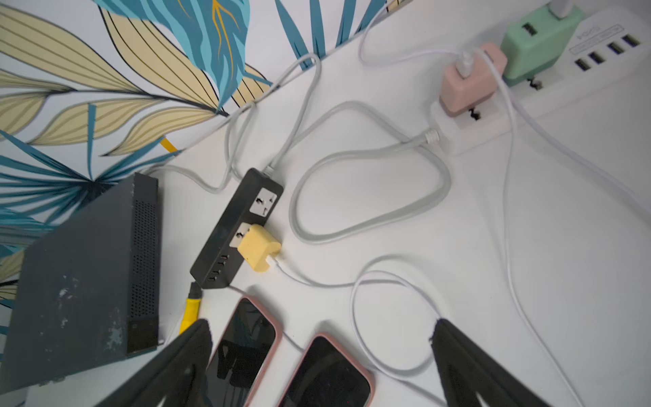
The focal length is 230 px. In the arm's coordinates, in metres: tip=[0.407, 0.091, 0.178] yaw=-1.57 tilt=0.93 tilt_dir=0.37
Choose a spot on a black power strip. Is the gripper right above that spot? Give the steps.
Black power strip: at (258, 192)
Where the gripper would land: (392, 312)
Gap right in the image ≈ -0.150 m
Gap up in the image ≈ 0.131 m
Image right, in the arm's axes = (cos(yaw), sin(yaw)) = (cos(-1.57), sin(-1.57)) = (0.001, -1.000)
Image up, in the arm's axes = (-sin(yaw), cos(yaw)) = (1.000, 0.001)
Move = gap right × image right + gap up × image up = -0.150 × (0.001, -1.000) + 0.131 × (1.000, 0.001) = (0.131, 0.150) m
New position = tip + move = (0.407, 0.091) + (0.131, 0.150) = (0.538, 0.241) m
Length of the move = √(0.131² + 0.150²) = 0.199 m
Lined up (within 0.02 m)? 0.199 ≥ 0.02, so no
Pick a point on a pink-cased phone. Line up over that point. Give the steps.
Pink-cased phone: at (331, 340)
Where the gripper would land: (392, 312)
Gap right in the image ≈ -0.063 m
Gap up in the image ≈ -0.027 m
Image right, in the arm's axes = (cos(yaw), sin(yaw)) = (cos(-1.57), sin(-1.57)) = (0.001, -1.000)
Image up, in the arm's axes = (-sin(yaw), cos(yaw)) = (1.000, 0.001)
Move = gap right × image right + gap up × image up = -0.063 × (0.001, -1.000) + (-0.027) × (1.000, 0.001) = (-0.027, 0.063) m
New position = tip + move = (0.407, 0.091) + (-0.027, 0.063) = (0.380, 0.154) m
Length of the move = √((-0.027)² + 0.063²) = 0.069 m
Lined up to begin with (within 0.02 m)? 0.069 ≥ 0.02, so no
